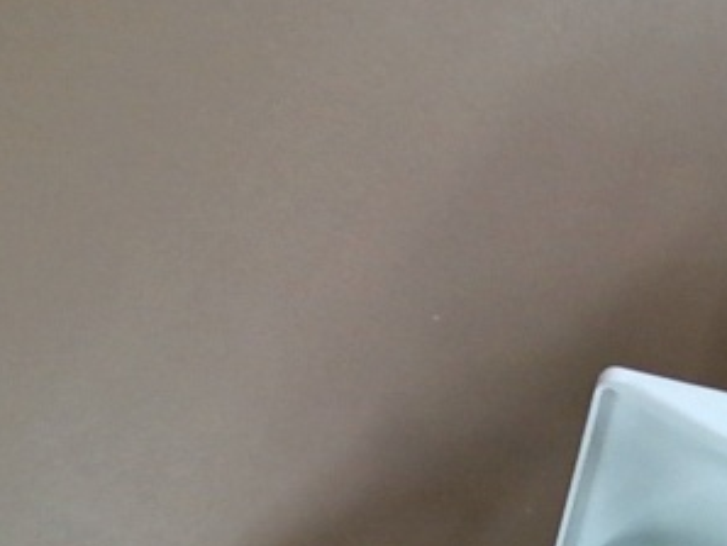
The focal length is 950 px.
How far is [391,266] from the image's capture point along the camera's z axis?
13.25 inches

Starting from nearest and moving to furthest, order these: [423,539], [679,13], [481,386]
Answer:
[679,13] < [481,386] < [423,539]

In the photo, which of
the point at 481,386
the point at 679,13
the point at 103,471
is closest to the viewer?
the point at 679,13

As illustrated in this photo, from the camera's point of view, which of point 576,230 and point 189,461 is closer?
point 576,230

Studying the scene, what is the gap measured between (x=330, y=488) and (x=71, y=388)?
110 mm

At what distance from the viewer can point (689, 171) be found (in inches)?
11.83

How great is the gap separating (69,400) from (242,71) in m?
0.152

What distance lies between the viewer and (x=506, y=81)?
0.309 meters

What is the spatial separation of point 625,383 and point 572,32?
0.122 m

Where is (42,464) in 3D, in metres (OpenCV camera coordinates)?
(-0.131, 0.080, 0.400)

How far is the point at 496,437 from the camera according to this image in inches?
13.49

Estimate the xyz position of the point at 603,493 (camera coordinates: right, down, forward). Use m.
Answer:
(0.066, 0.060, 0.250)

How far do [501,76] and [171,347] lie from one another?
0.161 metres

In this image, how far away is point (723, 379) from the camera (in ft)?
1.032

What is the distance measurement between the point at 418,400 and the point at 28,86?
17.9cm

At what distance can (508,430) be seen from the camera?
0.341 m

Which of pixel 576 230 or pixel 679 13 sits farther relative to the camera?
pixel 576 230

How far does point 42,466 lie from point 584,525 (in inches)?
9.54

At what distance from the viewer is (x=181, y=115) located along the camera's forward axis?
0.343 metres

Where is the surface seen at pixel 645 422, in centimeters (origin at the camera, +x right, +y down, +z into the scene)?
(7.4, 3.9, 23.9)

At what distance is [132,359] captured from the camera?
14.76 inches

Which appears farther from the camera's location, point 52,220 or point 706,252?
point 52,220

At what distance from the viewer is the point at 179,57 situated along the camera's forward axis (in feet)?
1.107
